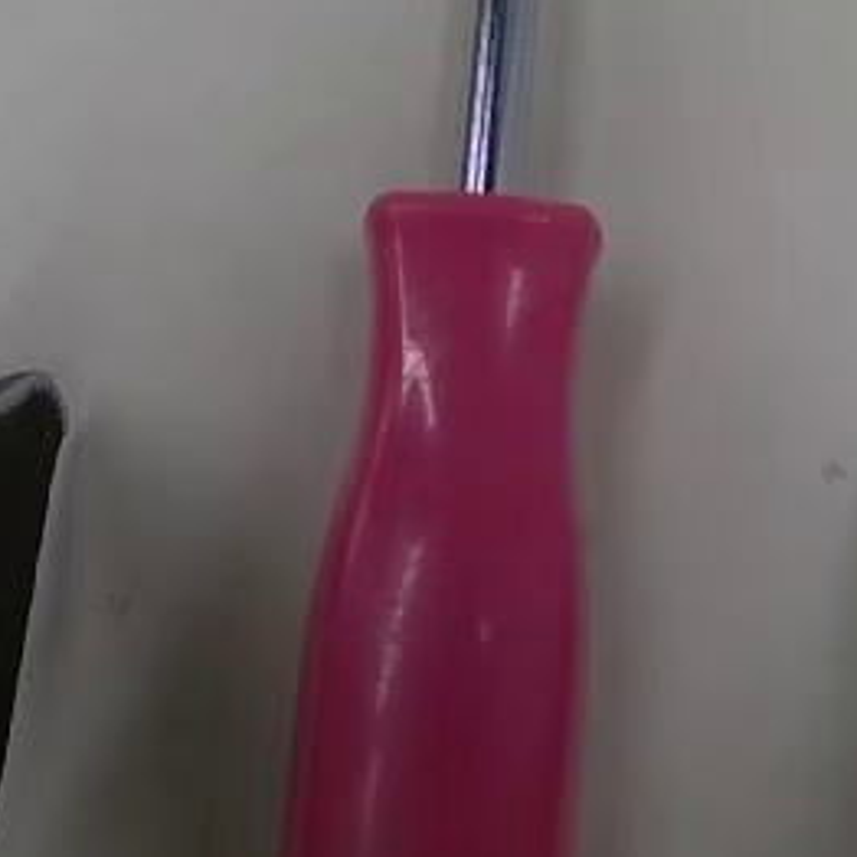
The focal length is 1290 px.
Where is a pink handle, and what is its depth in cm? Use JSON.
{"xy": [453, 659], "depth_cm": 8.5}
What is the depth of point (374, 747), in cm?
8.3
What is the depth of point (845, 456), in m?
0.103
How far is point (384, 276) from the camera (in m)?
0.093
